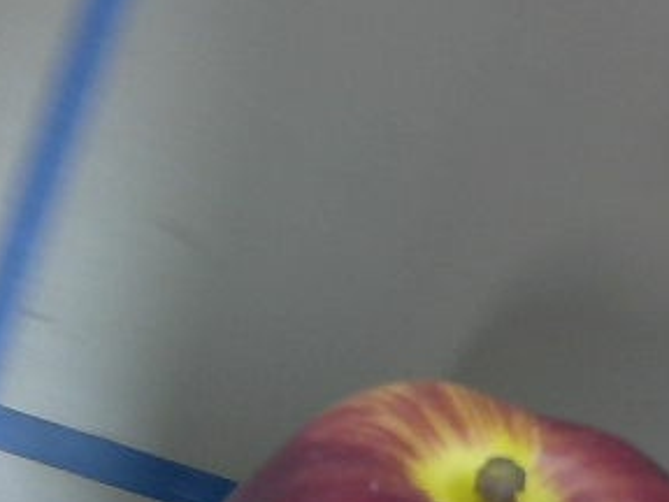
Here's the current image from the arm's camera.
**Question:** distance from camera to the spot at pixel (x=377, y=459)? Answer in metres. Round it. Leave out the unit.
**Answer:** 0.14

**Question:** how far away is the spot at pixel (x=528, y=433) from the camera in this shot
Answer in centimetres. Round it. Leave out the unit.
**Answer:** 15

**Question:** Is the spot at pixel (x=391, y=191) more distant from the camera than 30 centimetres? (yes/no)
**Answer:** No

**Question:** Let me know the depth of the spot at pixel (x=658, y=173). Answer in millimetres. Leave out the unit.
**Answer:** 236

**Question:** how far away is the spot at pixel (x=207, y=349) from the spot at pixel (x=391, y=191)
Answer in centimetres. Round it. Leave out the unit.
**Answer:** 5

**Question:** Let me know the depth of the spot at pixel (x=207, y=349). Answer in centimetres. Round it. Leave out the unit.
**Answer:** 25

